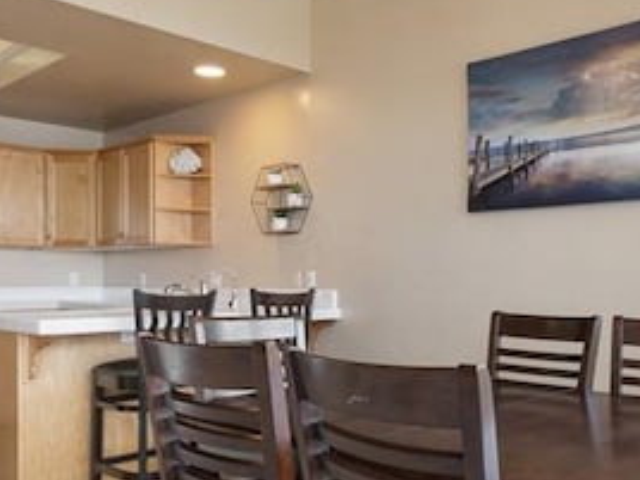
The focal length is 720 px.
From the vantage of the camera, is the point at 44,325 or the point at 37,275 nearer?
the point at 44,325

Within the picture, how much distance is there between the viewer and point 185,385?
1.50 m

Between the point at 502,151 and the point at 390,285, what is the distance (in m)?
1.04

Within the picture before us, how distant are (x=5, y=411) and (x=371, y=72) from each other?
2521mm

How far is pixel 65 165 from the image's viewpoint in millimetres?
6373

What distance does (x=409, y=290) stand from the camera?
12.7ft

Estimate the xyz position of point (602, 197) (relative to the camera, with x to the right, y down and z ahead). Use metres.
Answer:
(1.22, -0.19, 2.94)

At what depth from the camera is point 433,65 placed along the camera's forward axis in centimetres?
379

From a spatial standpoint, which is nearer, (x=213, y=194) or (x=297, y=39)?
(x=297, y=39)

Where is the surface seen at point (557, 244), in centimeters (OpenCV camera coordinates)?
(109, 2, 314)

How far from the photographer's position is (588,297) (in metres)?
3.00

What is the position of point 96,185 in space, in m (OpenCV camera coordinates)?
(-1.76, -0.43, 6.33)

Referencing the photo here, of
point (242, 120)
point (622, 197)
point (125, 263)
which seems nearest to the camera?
point (622, 197)

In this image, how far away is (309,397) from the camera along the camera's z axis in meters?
1.20

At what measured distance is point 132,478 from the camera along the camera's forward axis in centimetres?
340

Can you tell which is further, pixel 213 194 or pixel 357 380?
pixel 213 194

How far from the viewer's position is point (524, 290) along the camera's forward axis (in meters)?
3.28

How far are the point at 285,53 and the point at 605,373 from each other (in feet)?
8.80

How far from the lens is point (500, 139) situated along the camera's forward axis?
11.1 feet

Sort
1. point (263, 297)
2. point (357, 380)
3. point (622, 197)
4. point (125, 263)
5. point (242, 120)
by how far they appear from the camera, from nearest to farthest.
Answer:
point (357, 380) < point (622, 197) < point (263, 297) < point (242, 120) < point (125, 263)

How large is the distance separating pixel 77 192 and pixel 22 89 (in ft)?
3.51

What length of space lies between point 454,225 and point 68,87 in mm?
3073

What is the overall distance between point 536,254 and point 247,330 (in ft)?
4.80
